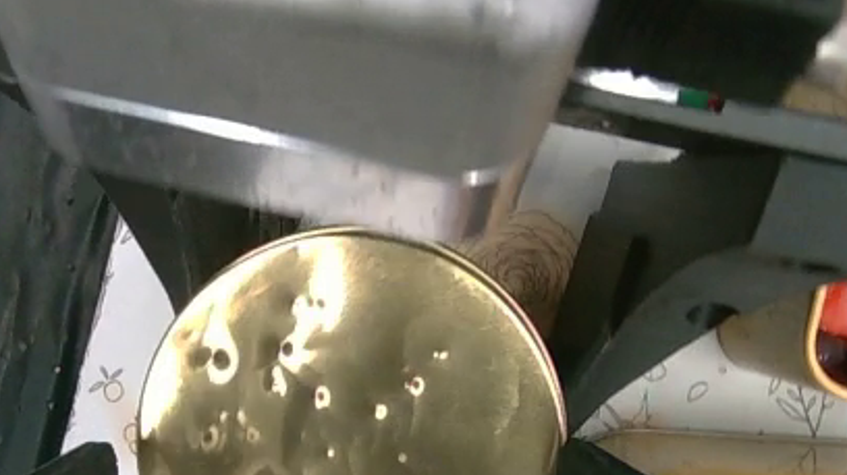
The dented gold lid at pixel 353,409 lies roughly 1.0 centimetres from the fingertips.
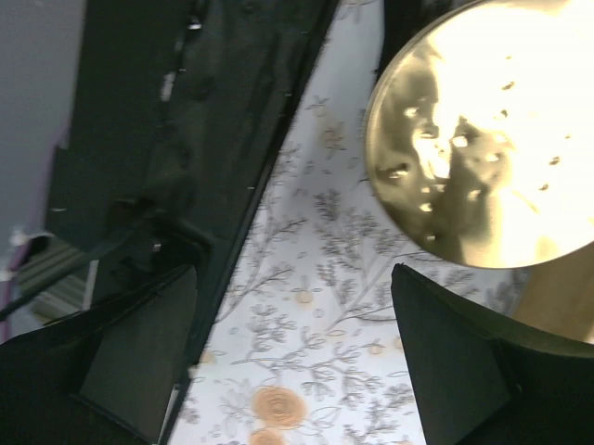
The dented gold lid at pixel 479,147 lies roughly 8.1 centimetres from the fingertips.
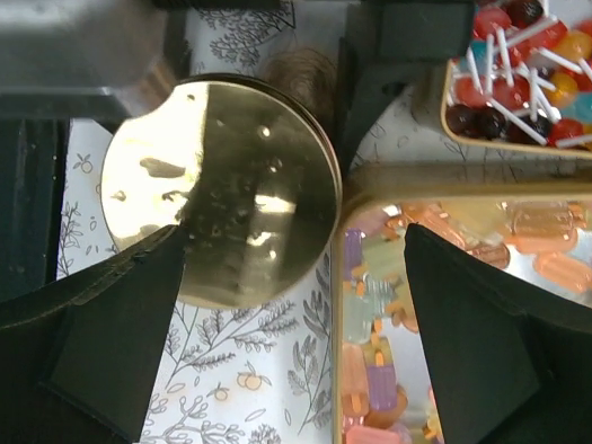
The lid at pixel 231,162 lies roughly 3.2 centimetres from the fingertips.
